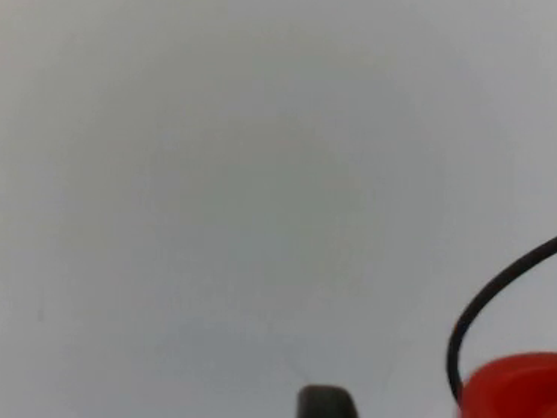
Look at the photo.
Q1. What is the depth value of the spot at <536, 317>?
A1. 70.2 cm

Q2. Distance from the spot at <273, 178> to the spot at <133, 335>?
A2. 14.7 cm

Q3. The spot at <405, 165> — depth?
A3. 65.2 cm

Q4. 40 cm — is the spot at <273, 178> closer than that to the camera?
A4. No

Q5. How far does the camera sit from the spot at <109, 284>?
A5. 61.9 cm

